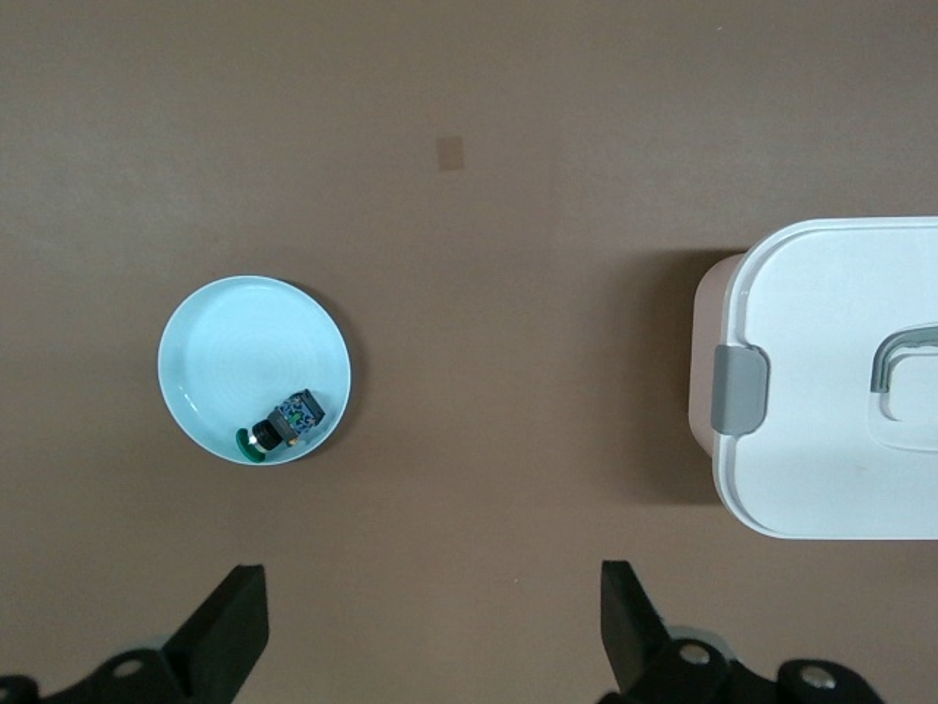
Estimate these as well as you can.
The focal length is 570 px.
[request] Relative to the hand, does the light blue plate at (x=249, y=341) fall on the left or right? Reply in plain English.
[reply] For the light blue plate, it's left.
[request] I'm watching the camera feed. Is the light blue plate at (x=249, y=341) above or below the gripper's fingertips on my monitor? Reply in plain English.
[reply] The light blue plate at (x=249, y=341) appears above the gripper's fingertips in the image.
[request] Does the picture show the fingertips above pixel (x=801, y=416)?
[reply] No.
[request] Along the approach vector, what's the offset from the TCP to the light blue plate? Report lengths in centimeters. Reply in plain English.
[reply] 39.5 cm in the pointing direction.
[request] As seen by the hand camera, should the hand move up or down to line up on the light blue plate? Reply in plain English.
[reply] Move the hand up.
